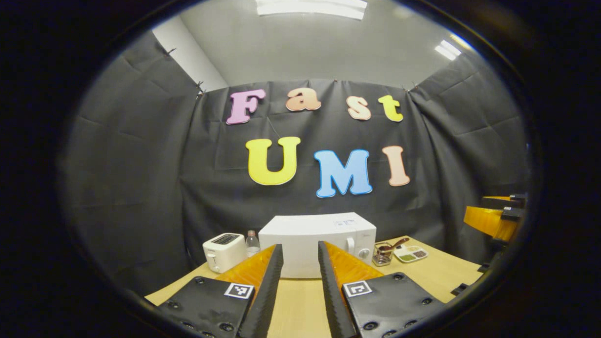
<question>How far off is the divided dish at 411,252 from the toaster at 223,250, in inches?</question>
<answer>34.9 inches.</answer>
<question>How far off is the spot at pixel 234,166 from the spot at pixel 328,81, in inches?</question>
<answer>44.5 inches.</answer>
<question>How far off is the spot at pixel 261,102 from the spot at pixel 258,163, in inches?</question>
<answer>23.0 inches.</answer>
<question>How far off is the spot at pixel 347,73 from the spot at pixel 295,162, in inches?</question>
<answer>88.4 inches.</answer>
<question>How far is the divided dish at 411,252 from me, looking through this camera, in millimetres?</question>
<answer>528 millimetres.</answer>
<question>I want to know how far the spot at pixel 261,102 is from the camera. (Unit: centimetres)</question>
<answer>110.1 centimetres.</answer>
